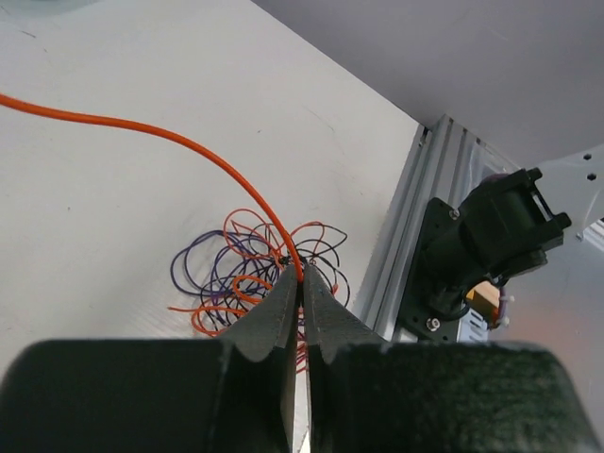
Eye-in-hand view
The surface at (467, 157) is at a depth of 0.594 meters.
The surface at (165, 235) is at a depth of 0.322 meters.
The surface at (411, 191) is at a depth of 0.497 meters.
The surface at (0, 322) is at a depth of 0.245 meters.
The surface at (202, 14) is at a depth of 0.485 meters.
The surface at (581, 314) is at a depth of 0.525 meters.
